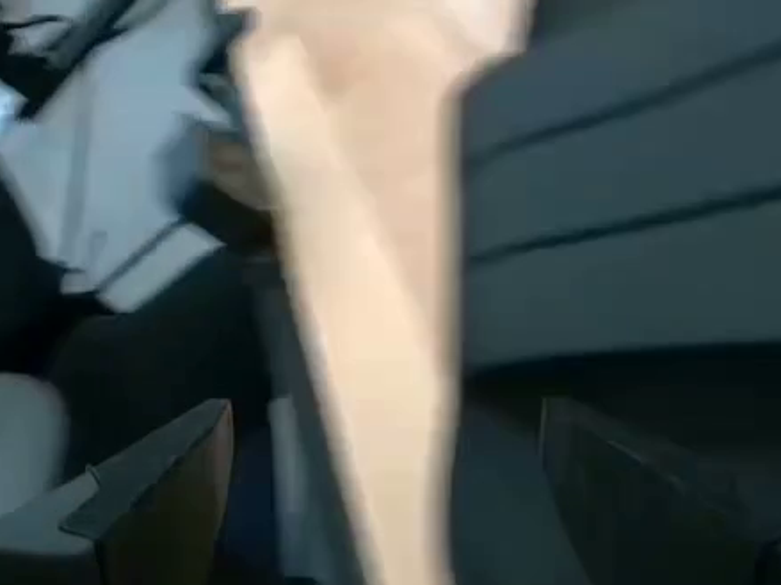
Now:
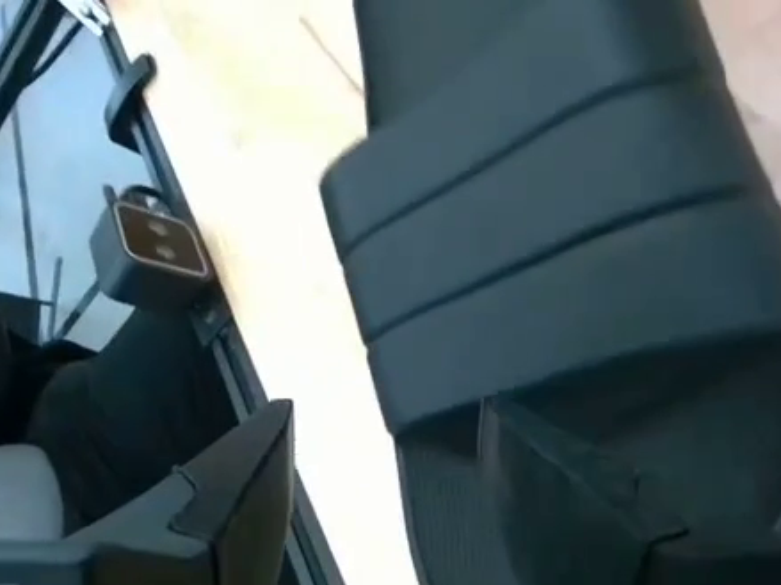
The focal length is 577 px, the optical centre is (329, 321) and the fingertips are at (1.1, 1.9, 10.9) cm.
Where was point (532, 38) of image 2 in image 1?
out of view
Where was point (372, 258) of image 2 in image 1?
[497, 179]
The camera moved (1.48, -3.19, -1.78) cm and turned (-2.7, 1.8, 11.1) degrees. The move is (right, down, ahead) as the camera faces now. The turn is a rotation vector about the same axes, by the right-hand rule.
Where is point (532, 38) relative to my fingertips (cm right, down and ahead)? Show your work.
Same point in image 1: out of view, so can't triangulate
Depth by eye ≈ 12.4 cm
Right of the camera = (x − centre x) × depth ÷ focal length = (532 − 329) × 12.4 ÷ 577 = 4.4 cm
Down from the camera = (y − centre y) × depth ÷ focal length = (38 − 321) × 12.4 ÷ 577 = -6.1 cm
Offset = (right, down, depth) − fingertips = (4.4, -6.1, 12.4) − (1.1, 1.9, 10.9) = (3.3, -8.0, 1.5) cm
Would closing now pinch that exact spot? no
